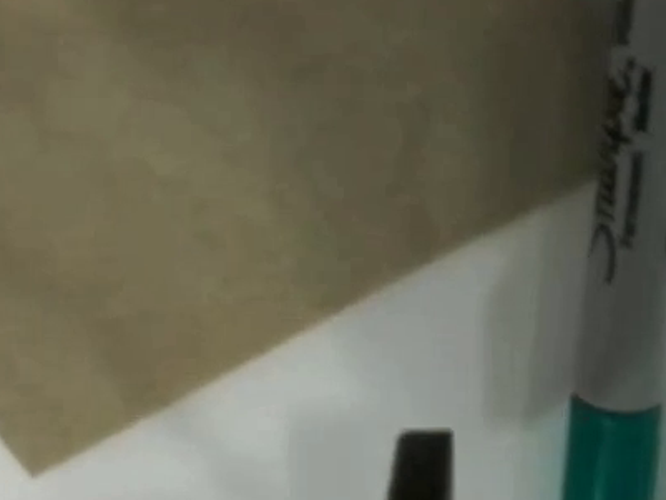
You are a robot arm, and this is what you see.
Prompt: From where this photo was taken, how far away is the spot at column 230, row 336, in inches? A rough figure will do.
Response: 7 in

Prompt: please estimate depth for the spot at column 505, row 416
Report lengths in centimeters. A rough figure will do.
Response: 18 cm

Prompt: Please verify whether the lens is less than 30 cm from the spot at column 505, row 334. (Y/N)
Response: Y

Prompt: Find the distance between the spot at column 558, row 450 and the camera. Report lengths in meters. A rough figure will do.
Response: 0.18 m

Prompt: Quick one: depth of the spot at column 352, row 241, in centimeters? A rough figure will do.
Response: 17 cm

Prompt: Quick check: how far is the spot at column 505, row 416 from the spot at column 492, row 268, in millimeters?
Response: 23 mm

